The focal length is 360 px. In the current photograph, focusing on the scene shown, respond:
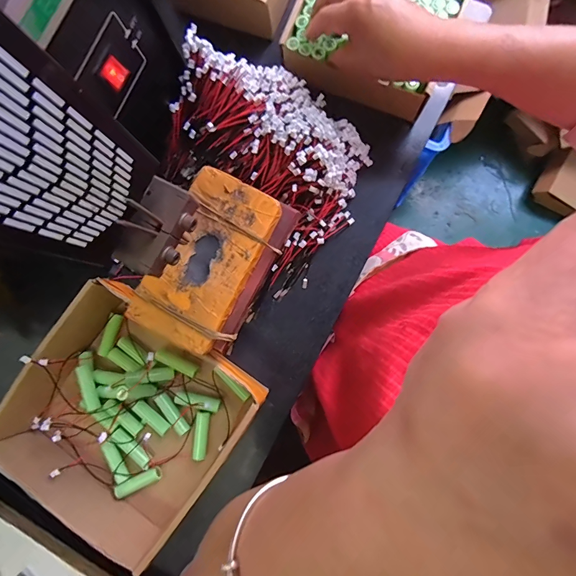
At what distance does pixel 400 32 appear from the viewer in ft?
0.97

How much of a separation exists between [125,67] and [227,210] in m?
0.14

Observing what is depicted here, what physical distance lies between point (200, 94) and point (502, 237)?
108.0 cm

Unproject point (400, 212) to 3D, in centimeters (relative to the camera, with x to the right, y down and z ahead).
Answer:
(36.4, -24.5, 116.4)

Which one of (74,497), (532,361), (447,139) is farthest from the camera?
(447,139)

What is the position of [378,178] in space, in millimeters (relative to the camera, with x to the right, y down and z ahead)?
(102, -123, 403)

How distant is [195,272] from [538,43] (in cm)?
32.8

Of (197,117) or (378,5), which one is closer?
(378,5)

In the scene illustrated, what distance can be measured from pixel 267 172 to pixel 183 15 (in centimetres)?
25.8

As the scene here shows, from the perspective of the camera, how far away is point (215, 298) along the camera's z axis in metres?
0.30

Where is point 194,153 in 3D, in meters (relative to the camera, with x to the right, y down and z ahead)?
(-0.098, -0.141, 0.377)

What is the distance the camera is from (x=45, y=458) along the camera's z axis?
37.4 centimetres

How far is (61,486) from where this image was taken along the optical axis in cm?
35.9

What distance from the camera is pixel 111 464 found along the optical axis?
38.6 cm

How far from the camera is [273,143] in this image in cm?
35.4

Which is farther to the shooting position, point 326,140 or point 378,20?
point 326,140

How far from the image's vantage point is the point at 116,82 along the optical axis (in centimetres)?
29.1

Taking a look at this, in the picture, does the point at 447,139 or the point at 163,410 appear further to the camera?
the point at 447,139

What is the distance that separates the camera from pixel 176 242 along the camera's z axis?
0.23 meters

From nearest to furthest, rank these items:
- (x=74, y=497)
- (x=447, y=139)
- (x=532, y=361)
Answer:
(x=532, y=361), (x=74, y=497), (x=447, y=139)

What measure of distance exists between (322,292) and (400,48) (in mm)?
234

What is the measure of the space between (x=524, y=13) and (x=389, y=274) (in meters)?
0.68

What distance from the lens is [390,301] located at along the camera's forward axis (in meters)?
0.34
